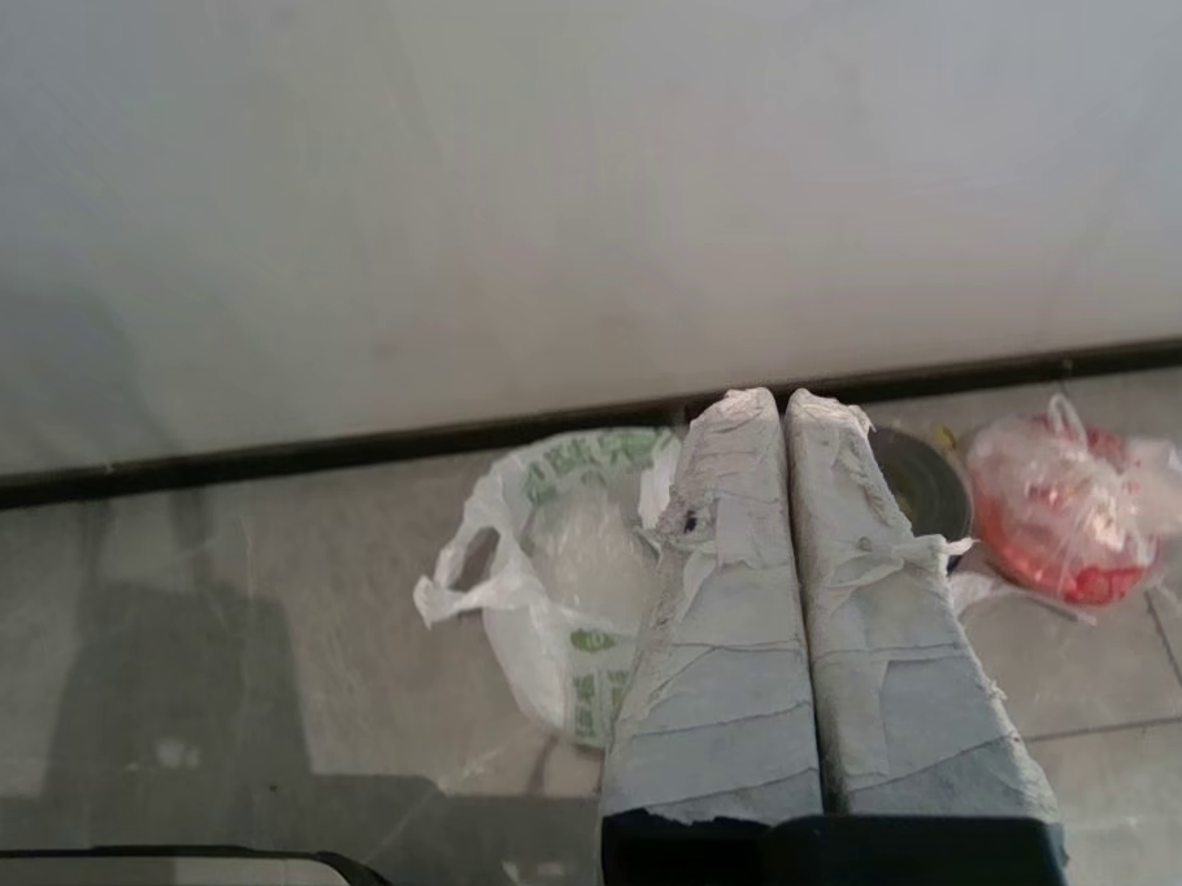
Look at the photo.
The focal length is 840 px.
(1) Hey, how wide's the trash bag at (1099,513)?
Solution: 19.3cm
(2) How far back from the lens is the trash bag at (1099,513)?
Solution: 71.9cm
